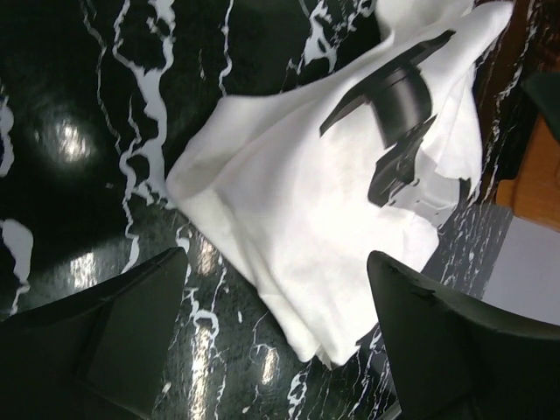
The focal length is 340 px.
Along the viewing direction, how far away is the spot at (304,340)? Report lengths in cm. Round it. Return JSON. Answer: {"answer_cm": 25}
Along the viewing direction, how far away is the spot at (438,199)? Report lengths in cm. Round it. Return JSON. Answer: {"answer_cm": 29}
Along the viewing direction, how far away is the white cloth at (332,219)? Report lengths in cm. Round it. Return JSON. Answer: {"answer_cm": 20}
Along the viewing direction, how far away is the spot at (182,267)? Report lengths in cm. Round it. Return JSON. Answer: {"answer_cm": 14}
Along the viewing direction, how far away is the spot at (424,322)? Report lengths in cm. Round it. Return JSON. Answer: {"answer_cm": 9}
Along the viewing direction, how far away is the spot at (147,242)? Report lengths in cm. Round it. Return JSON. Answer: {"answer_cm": 16}
